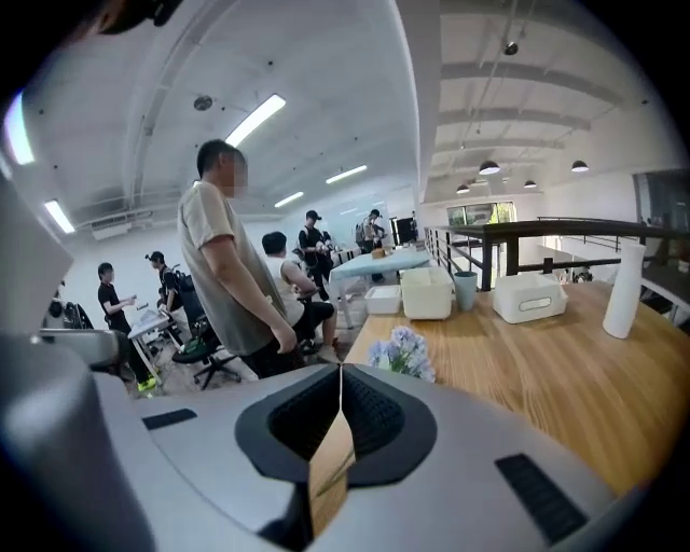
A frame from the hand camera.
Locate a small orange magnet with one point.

I don't see the small orange magnet anywhere in the frame.

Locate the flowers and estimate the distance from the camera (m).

x=401, y=353, 0.3m

